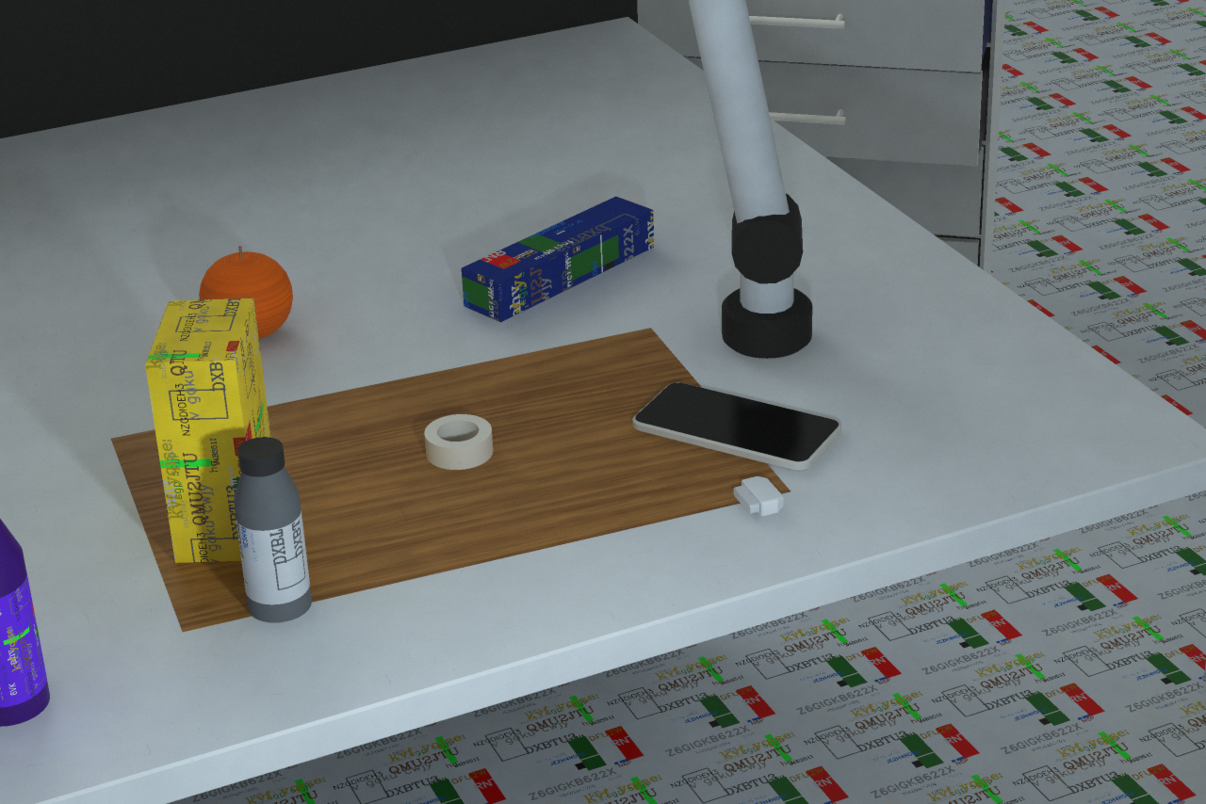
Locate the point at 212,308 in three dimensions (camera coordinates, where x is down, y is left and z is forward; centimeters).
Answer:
(-6.6, 27.6, 163.3)

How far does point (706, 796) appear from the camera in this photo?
2.697 meters

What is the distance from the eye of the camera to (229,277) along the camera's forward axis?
1897mm

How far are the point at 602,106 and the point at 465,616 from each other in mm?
904

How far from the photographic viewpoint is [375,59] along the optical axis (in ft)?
8.121

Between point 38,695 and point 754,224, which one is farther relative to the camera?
point 754,224

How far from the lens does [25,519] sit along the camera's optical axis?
1705 mm

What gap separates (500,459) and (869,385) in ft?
1.001

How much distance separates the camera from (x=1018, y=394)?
181.3cm

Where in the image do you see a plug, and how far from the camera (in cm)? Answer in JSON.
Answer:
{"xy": [758, 496], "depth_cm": 167.1}

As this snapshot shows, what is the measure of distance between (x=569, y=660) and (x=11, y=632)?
36.2 centimetres

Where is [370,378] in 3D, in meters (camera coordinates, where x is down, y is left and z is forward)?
(-0.019, 0.188, 1.873)

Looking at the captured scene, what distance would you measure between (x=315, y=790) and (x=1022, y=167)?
205.2 centimetres

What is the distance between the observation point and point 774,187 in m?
1.823

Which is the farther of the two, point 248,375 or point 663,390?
point 663,390

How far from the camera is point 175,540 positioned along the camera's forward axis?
1.635m

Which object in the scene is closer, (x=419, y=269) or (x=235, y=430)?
(x=235, y=430)

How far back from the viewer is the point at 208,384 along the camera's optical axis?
157.3cm
